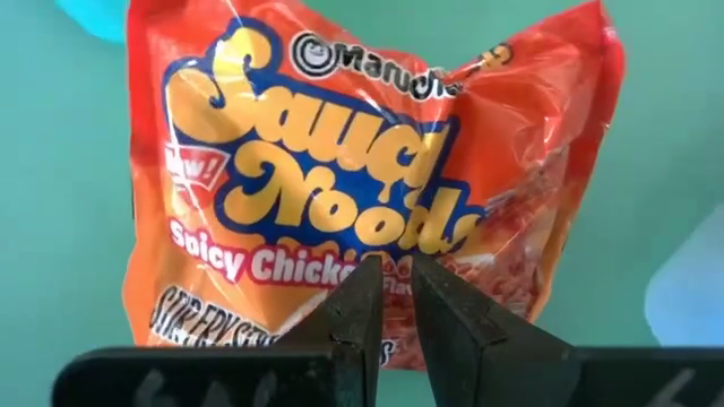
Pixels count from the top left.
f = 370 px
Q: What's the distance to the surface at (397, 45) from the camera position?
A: 6.5 inches
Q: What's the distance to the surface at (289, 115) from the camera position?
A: 3.8 inches
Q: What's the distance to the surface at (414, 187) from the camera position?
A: 4.0 inches
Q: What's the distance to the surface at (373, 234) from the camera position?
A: 4.1 inches
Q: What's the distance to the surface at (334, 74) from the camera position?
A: 3.7 inches
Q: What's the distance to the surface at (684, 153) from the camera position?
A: 7.0 inches
